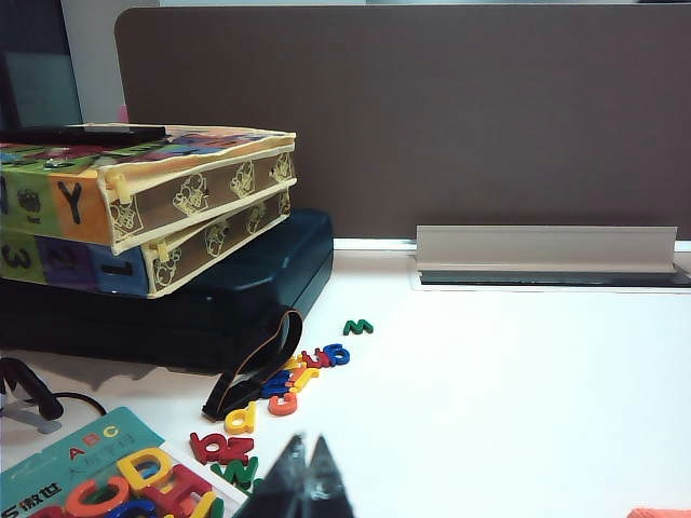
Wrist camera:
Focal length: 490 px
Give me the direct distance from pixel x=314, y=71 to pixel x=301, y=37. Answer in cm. 4.5
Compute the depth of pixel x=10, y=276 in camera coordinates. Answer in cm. 43.1
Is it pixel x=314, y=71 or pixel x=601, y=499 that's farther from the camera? pixel x=314, y=71
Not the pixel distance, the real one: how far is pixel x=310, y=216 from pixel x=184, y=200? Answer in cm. 23.2
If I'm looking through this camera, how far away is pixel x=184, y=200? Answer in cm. 41.5
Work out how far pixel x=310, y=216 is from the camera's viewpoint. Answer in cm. 63.0
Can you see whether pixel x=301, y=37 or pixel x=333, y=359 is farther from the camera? pixel x=301, y=37
